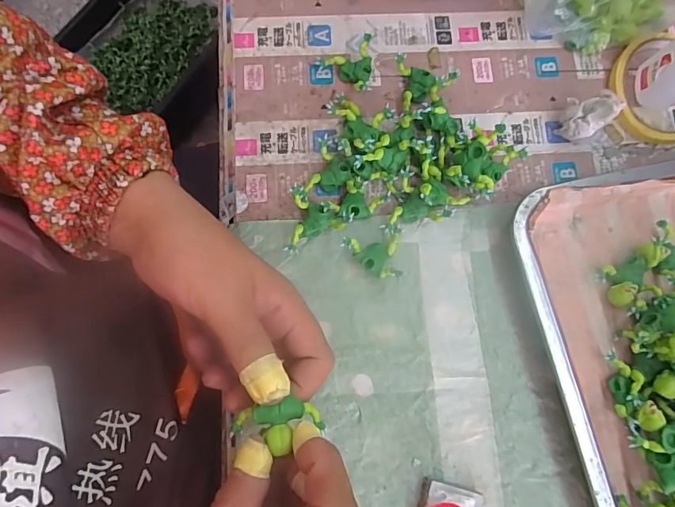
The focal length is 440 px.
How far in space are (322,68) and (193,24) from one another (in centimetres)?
89.7

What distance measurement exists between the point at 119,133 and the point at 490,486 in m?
0.324

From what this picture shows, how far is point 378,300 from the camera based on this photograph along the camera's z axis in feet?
1.071

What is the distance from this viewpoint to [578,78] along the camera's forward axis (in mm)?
368

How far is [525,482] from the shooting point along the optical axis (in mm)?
303

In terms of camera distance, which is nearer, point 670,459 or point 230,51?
point 670,459

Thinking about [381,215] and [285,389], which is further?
[381,215]

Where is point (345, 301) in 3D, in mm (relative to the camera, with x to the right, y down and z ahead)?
(6, 35, 326)

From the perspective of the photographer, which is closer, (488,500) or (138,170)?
(138,170)

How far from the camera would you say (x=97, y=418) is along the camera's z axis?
27.8 centimetres

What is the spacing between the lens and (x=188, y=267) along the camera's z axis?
0.227 m

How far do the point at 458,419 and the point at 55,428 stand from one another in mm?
246

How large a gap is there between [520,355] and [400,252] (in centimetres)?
11.4

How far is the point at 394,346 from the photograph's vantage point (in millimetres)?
319

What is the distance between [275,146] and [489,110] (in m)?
0.177

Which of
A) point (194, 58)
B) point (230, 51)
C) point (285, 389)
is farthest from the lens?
point (194, 58)

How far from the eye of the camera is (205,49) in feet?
3.472

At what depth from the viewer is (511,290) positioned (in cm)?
32.9

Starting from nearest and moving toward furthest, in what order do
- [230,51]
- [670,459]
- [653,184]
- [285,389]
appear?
[285,389]
[670,459]
[653,184]
[230,51]

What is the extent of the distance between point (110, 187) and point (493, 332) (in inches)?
10.62

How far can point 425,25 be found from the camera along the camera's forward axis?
373 millimetres

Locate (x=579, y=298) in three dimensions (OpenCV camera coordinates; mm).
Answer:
(181, 33, 330)

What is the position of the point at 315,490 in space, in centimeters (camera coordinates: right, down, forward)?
(-1.0, 10.7, 19.9)
